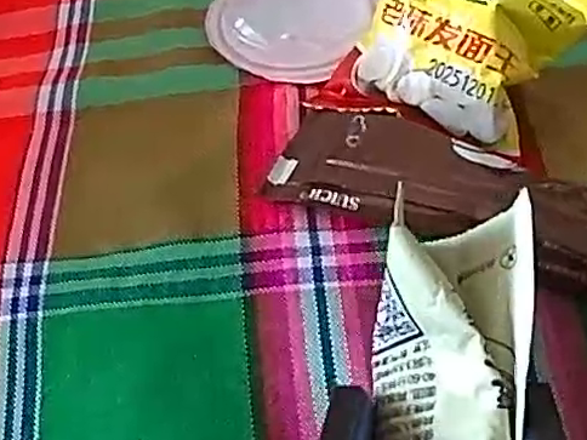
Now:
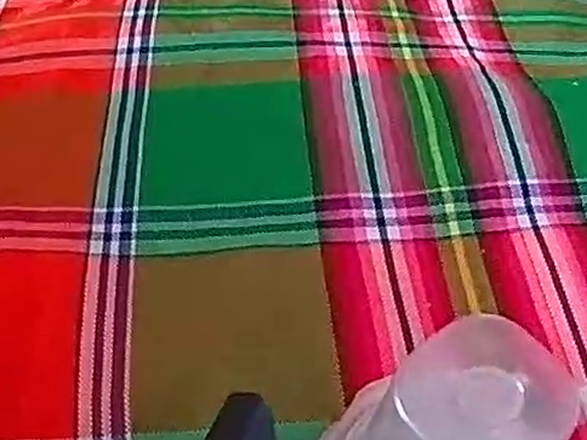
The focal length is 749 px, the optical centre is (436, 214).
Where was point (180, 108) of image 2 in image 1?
out of view
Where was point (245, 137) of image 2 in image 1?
out of view
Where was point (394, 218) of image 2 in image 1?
out of view
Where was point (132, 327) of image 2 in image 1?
out of view
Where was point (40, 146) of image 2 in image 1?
out of view
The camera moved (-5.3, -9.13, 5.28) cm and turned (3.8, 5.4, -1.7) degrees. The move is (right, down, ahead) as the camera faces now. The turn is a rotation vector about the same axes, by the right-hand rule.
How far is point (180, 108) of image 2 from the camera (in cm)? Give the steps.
Same point in image 1: out of view, so can't triangulate
Depth ≈ 18.6 cm
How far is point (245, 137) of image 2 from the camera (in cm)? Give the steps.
Same point in image 1: out of view, so can't triangulate
Depth ≈ 18.3 cm
